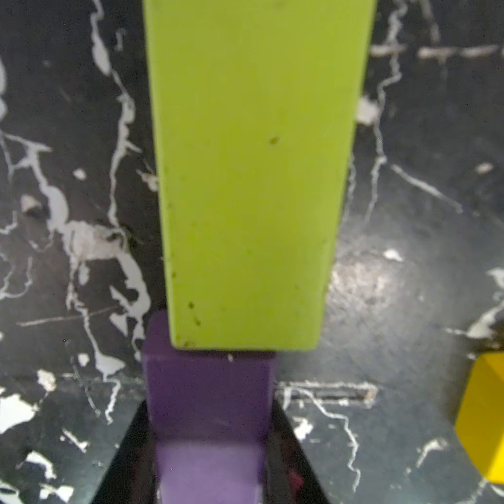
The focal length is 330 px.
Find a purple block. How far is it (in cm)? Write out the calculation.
Position in the image: (210, 405)
Opposite edges: (148, 412), (271, 419)
Size in pixels = √((271 - 148)² + (419 - 412)²) = 123 px
Physical size ≈ 3.0 cm
Distance = focal length × physical size / size in pixels = 330 × 3.0 / 123 = 8.0 cm
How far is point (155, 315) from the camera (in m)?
0.08
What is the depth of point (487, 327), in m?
0.08
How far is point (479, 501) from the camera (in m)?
0.11
